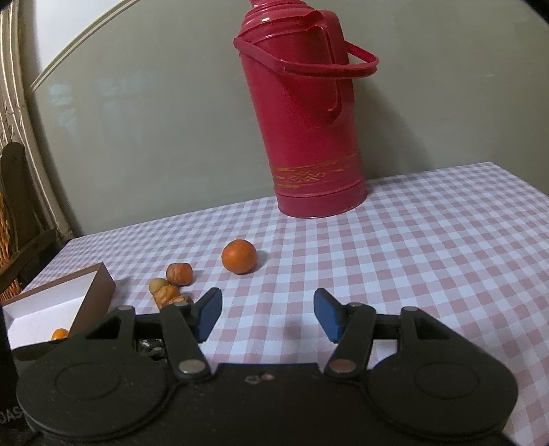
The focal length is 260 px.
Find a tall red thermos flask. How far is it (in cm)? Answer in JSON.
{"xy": [292, 47], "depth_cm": 26.0}
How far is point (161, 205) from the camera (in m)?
0.584
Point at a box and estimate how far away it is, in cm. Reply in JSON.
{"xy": [73, 302], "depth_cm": 31.6}
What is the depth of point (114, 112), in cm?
48.3
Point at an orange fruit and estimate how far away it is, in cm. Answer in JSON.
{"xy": [239, 256], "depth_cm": 28.5}
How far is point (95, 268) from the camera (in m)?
0.320
